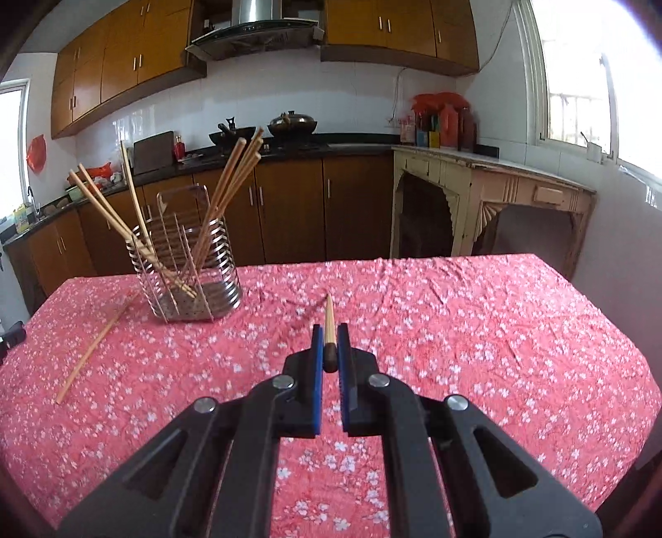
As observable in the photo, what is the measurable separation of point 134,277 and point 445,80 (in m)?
2.342

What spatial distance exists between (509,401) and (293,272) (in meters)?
0.361

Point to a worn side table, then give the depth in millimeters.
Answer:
(497,199), 629 millimeters

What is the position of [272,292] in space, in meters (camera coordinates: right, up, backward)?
(-0.084, -0.033, -0.365)

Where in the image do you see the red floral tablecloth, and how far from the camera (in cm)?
(455, 331), 28.6 cm

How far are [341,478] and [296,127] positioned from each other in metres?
1.577

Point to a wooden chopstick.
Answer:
(329, 321)

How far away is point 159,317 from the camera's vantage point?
0.987 feet

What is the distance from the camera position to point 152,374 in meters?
0.221

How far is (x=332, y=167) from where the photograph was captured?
1.299 metres

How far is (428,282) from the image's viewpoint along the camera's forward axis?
385 millimetres

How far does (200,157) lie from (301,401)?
6.294ft

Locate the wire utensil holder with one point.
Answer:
(188, 265)

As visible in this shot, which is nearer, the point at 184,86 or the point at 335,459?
the point at 335,459

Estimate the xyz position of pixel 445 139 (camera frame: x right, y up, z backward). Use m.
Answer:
(0.781, 0.885, -1.429)

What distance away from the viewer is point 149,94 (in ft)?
4.150

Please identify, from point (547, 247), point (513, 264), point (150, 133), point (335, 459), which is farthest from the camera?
point (150, 133)

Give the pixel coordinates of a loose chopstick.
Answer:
[95,344]

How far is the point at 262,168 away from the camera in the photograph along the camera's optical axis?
4.131 feet

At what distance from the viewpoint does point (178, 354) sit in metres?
0.253

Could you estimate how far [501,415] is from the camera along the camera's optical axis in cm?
17.3

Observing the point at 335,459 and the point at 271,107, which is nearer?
the point at 335,459
